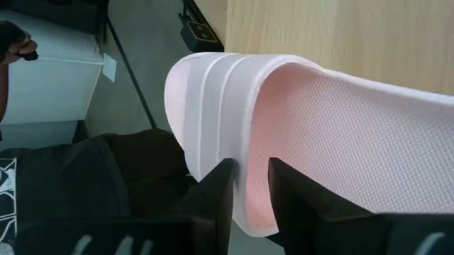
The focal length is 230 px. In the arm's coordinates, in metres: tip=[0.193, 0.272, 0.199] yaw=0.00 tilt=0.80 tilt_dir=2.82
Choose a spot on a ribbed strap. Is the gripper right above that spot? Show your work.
Ribbed strap: pixel (209, 106)
Spot straight below the gripper: (323, 145)
Gap right in the image ≈ -0.048 m
Gap up in the image ≈ 0.027 m
Image right, in the arm's axes = (cos(yaw), sin(yaw)) = (cos(0.00), sin(0.00)) = (1.000, 0.000)
Image up, in the arm's axes = (-sin(yaw), cos(yaw)) = (0.000, 1.000)
Move = gap right * image right + gap up * image up = -0.048 * (1.000, 0.000) + 0.027 * (0.000, 1.000) = (-0.048, 0.027) m
Target = tip + move = (0.193, 0.272) + (-0.048, 0.027) = (0.145, 0.299) m
Distance to move = sqrt((-0.048)^2 + 0.027^2) = 0.055 m
Lined up (within 0.02 m)? 0.055 >= 0.02, so no
